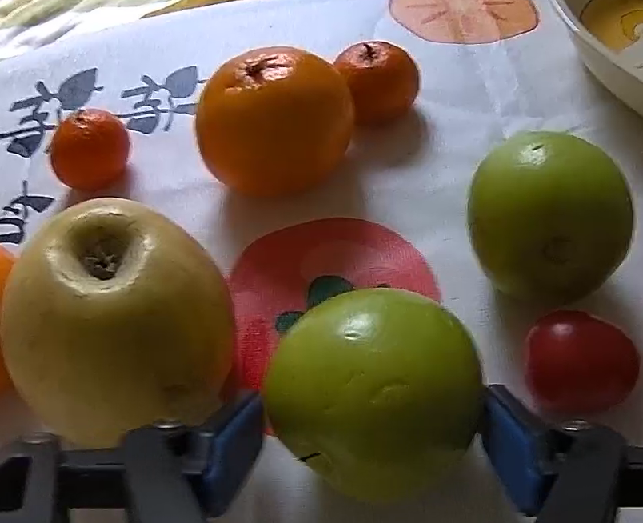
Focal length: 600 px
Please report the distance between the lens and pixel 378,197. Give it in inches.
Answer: 9 inches
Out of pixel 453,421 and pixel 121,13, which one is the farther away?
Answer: pixel 121,13
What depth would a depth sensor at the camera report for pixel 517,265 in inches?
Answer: 7 inches
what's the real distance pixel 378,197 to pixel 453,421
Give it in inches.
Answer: 5 inches
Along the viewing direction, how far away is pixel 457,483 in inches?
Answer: 6 inches
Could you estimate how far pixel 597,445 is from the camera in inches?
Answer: 4 inches
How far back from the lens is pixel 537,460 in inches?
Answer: 4 inches
